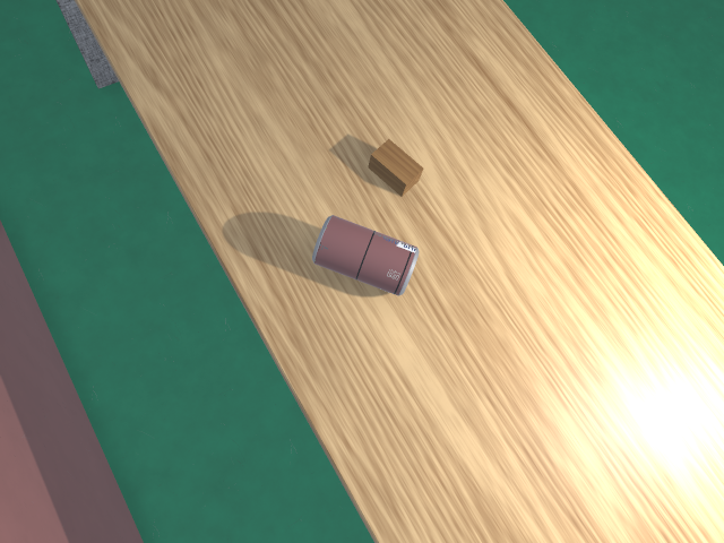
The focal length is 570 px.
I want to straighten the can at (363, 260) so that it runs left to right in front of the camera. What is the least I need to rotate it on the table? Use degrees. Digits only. 20
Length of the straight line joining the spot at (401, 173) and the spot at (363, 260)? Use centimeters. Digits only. 15.2
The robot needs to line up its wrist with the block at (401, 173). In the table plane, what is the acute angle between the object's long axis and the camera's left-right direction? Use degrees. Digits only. 43
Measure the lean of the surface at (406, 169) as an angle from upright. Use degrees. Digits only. 90
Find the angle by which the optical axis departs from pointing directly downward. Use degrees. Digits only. 22
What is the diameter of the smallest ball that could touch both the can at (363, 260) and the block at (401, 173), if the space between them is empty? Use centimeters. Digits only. 8.4
